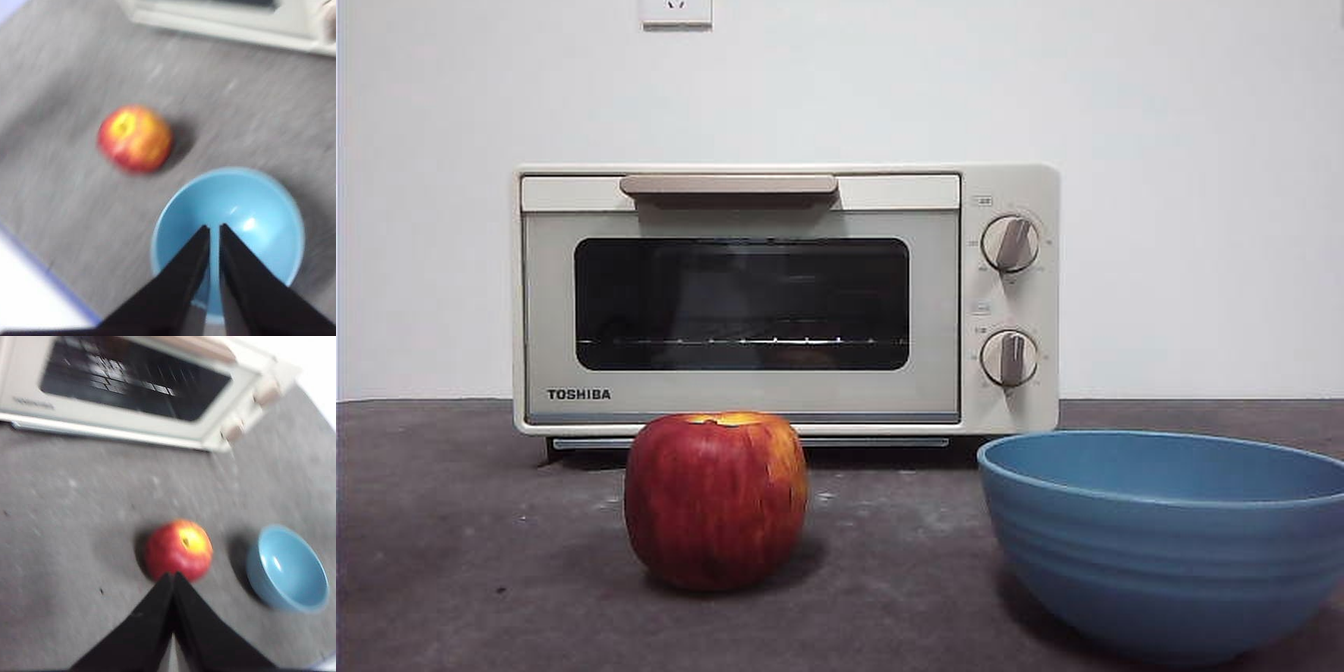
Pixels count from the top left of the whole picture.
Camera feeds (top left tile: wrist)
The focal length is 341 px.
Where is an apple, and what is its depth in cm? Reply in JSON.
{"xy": [135, 138], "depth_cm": 34.9}
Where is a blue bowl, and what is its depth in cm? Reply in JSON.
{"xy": [256, 234], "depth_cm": 30.9}
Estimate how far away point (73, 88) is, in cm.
52.6
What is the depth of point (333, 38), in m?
0.318
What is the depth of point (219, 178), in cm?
29.7
